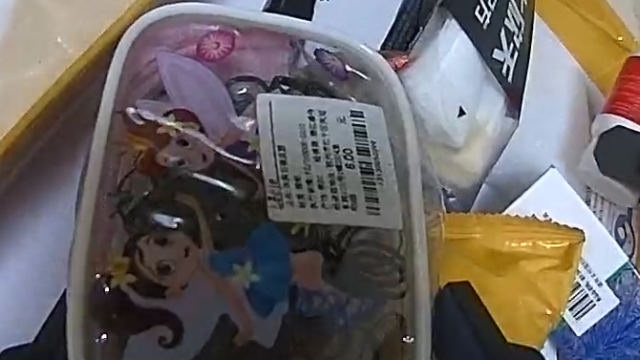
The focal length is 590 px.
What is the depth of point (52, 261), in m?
0.133
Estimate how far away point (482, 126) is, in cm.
16.8
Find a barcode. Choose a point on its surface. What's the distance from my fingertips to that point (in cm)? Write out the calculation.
Where the fingertips would meet: at (270, 285), depth ≈ 13.1 cm
Barcode: at (357, 119), depth ≈ 12.1 cm
Forward = object depth - fingertip depth = 12.1 - 13.1 = -1.0 cm
Right of the fingertips ≈ 1.8 cm
Down from the fingertips ≈ -3.7 cm
Total distance = √(forward² + right² + down²) = √((-1.0)² + 1.8² + (-3.7)²) = 4.2 cm
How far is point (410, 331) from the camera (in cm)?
10.3
